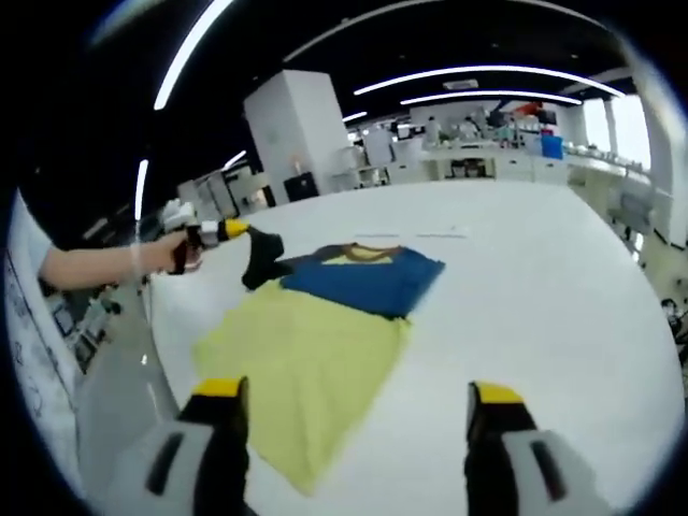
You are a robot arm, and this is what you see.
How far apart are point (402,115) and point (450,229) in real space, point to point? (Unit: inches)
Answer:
266.0 in.
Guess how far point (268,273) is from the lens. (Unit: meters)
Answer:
0.502 m.
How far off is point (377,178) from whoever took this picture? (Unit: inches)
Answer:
124.6 in.
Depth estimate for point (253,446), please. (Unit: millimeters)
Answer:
181 mm.
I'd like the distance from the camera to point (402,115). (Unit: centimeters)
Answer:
528.0 cm.
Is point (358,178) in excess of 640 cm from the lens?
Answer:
Nope.
